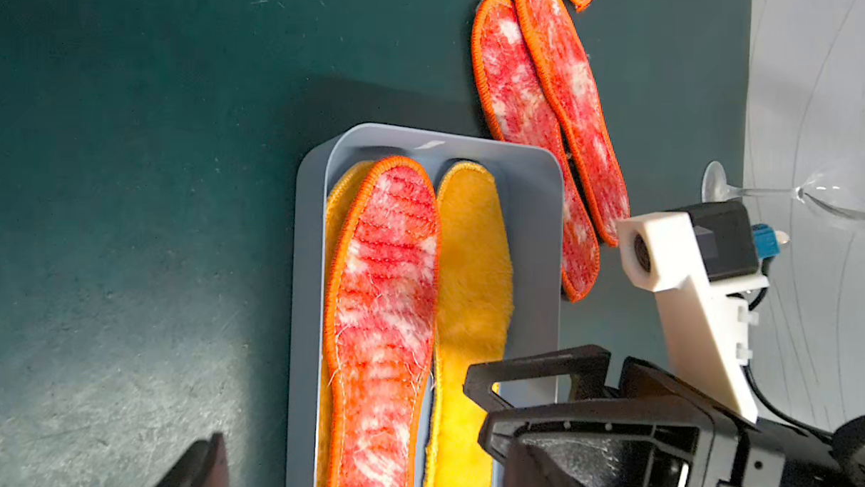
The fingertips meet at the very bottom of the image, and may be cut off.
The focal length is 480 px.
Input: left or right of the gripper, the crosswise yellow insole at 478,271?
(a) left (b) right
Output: b
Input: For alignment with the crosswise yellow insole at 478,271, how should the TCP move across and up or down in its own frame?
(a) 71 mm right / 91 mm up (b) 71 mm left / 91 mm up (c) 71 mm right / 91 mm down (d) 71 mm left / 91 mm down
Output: c
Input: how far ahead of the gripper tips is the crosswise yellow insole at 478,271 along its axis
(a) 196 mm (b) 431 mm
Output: a
